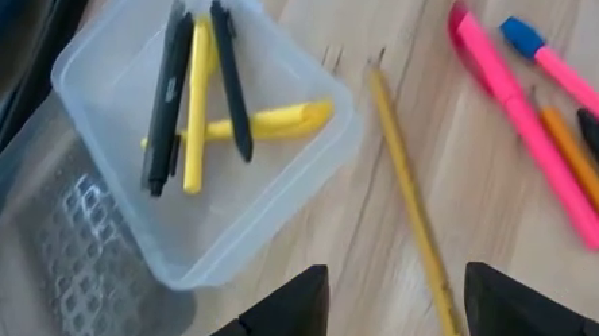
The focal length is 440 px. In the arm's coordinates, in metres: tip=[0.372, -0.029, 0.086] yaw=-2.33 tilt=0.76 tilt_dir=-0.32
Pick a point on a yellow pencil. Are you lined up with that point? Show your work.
Yellow pencil: at (421, 232)
Where the gripper would land, going straight down: (463, 316)
Error right in the picture ≈ -0.016 m
Error up in the picture ≈ 0.039 m
Picture right, in the arm's axes = (cos(yaw), sin(yaw)) = (cos(-2.33), sin(-2.33)) = (-0.688, -0.725)
Picture up, in the arm's axes = (-sin(yaw), cos(yaw)) = (0.725, -0.688)
Move = error right · picture right + error up · picture up = -0.016 · (-0.688, -0.725) + 0.039 · (0.725, -0.688) = (0.039, -0.015) m
New position = tip + move = (0.372, -0.029) + (0.039, -0.015) = (0.411, -0.044) m
Length of the move = √(0.039² + (-0.015)²) = 0.042 m
Lined up (within 0.02 m)? 0.042 ≥ 0.02, so no
